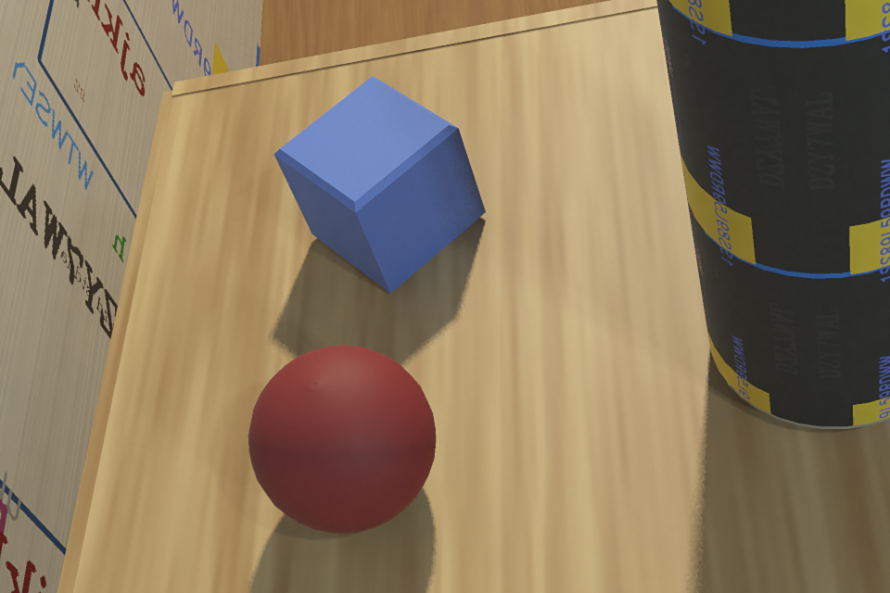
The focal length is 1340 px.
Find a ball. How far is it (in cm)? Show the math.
Pixel: (342, 439)
Opposite edges: (275, 506), (408, 374)
Span in the image = √((408 - 275)² + (506 - 374)²) = 187 px
Physical span ≈ 3.8 cm
Distance = focal length × physical span / span in the image = 1340 × 3.8 / 187 = 27.2 cm
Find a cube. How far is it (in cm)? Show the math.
Pixel: (382, 182)
Opposite edges: (326, 112), (443, 248)
Span in the image = √((443 - 326)² + (248 - 112)²) = 179 px
Physical span ≈ 4.4 cm
Distance = focal length × physical span / span in the image = 1340 × 4.4 / 179 = 32.9 cm
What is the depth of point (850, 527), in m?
0.27
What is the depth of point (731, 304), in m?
0.26
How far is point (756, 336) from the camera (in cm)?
26.3
